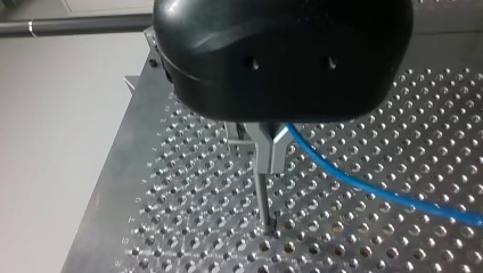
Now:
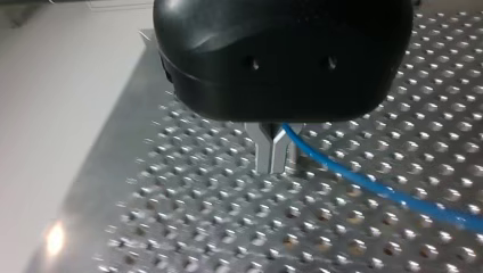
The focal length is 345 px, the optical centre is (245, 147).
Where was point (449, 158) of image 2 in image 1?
[391, 217]
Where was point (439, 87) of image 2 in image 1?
[387, 148]
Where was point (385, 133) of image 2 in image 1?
[341, 193]
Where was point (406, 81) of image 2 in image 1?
[360, 141]
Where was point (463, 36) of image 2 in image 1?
[411, 97]
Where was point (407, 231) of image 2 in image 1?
out of view
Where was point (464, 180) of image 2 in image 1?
[402, 237]
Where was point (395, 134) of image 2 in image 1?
[349, 194]
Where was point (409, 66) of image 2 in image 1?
[364, 126]
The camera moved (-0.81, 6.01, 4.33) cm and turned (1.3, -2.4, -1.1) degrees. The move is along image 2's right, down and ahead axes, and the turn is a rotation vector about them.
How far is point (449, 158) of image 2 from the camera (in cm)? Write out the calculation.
Match in image 1: (391, 217)
Lens distortion: small
Corrected for the turn = (391, 217) rotated by (-1.3, 2.4, 1.1) degrees = (408, 230)
Shift in y = 230 - 158 = 72 px
Pixels from centre = 230 - 147 = 83 px
Depth = (focal length * move down - pixels from centre * move ahead) / shift = (345 * 6.01 - 83 * 4.33) / 72 = (2073.45 - 359.39) / 72 = 1714.06 / 72 = 23.8 cm
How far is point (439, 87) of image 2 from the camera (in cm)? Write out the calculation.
Match in image 1: (387, 148)
Lens distortion: small
Corrected for the turn = (387, 148) rotated by (-1.3, 2.4, 1.1) degrees = (404, 159)
Shift in y = 159 - 87 = 72 px
Pixels from centre = 159 - 147 = 12 px
Depth = (focal length * move down - pixels from centre * move ahead) / shift = (345 * 6.01 - 12 * 4.33) / 72 = (2073.45 - 51.96) / 72 = 2021.49 / 72 = 28.1 cm
